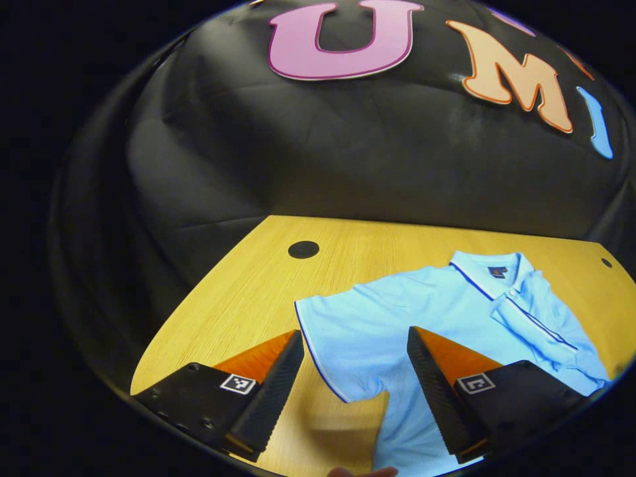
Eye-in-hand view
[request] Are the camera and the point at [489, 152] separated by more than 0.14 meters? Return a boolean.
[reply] true
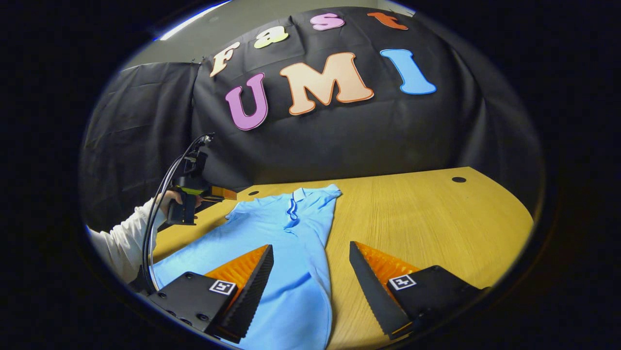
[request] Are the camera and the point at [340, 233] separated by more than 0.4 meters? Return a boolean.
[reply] false
